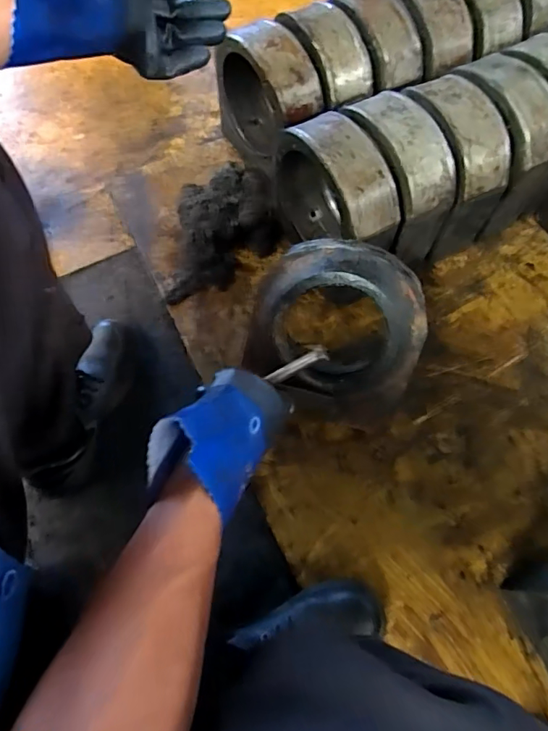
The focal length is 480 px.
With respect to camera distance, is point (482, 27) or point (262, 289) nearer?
point (262, 289)

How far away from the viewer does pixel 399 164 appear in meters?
0.665

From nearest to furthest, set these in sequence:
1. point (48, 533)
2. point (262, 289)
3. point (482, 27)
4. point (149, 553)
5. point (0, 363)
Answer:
point (149, 553) < point (0, 363) < point (262, 289) < point (48, 533) < point (482, 27)

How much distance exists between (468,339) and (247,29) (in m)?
0.627

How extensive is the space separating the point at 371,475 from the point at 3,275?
1.809 feet

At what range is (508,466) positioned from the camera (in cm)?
72.8

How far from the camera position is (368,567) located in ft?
2.217

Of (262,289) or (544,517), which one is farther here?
(544,517)

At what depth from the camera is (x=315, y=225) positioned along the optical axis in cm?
83.7

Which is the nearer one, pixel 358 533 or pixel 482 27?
pixel 358 533

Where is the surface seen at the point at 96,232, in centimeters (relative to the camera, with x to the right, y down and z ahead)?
(-33.9, -25.5, 89.9)

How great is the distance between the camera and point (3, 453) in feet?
1.322

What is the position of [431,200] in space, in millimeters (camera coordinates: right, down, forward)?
(227, -239, 692)

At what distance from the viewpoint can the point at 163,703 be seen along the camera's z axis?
246mm

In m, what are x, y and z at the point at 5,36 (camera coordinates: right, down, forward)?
(-0.190, -0.232, 0.324)

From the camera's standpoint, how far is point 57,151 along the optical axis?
3.259 ft

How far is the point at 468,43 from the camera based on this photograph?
80.5 centimetres

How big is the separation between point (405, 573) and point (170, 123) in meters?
0.971

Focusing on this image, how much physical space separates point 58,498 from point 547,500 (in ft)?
2.331

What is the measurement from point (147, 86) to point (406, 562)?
1082mm

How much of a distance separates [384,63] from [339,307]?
0.403 metres

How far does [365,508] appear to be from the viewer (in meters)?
0.708

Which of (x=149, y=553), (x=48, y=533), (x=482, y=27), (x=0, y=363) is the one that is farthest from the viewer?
(x=482, y=27)
